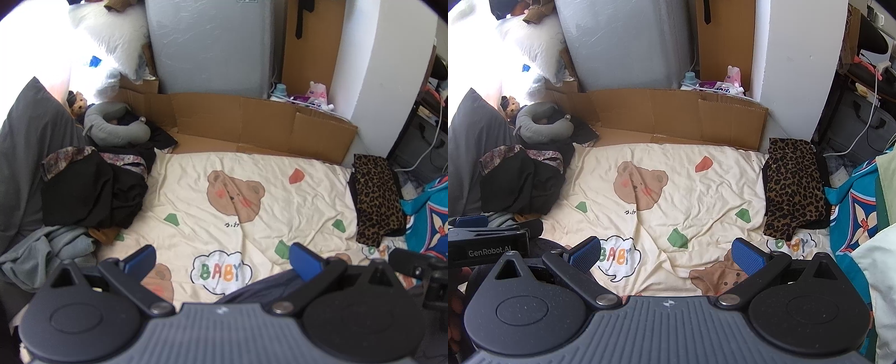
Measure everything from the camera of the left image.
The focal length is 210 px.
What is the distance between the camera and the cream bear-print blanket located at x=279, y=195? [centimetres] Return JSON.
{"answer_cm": 68.2}
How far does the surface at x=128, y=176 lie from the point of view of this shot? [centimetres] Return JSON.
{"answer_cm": 61.4}
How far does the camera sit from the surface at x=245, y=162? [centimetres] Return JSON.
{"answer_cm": 77.8}
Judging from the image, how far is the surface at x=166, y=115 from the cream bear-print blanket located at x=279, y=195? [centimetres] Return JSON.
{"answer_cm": 60.2}
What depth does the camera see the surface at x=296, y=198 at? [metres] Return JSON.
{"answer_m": 0.670}
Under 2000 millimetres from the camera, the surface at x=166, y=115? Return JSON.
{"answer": true}
